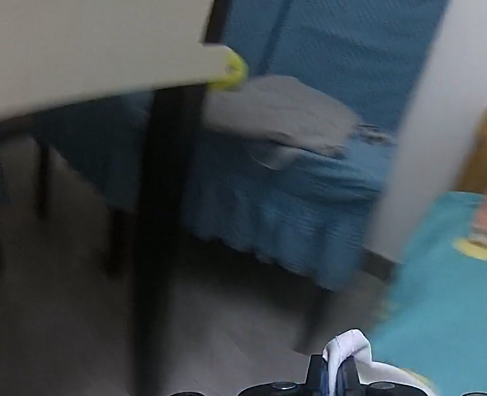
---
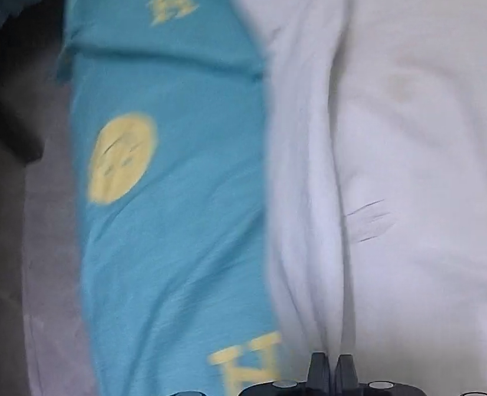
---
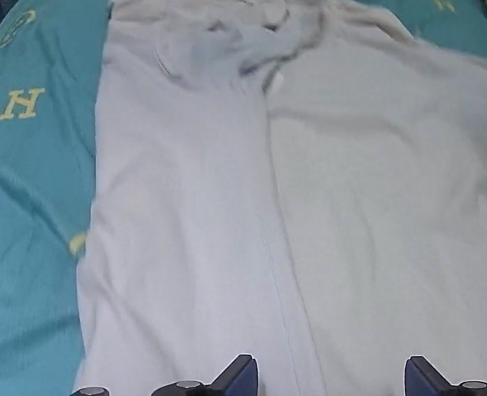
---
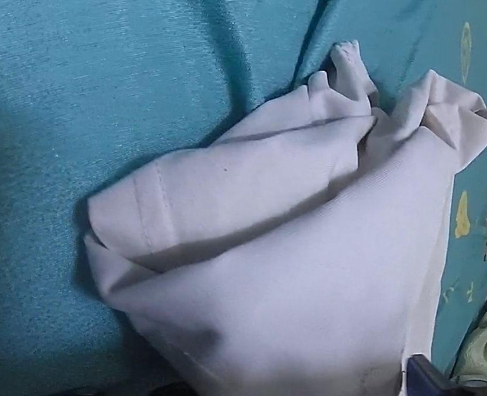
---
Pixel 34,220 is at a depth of 0.10 meters.
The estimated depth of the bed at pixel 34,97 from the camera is 0.09 meters.
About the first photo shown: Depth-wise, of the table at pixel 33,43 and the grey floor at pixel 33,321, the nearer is the table.
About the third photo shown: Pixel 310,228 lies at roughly 0.28 meters from the camera.
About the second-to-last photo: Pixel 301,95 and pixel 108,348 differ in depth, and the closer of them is pixel 108,348.
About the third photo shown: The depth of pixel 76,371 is 0.22 meters.
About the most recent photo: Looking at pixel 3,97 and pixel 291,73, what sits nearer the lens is pixel 3,97.
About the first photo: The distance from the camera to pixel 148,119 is 0.46 meters.
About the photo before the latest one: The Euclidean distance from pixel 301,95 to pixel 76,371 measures 0.28 meters.
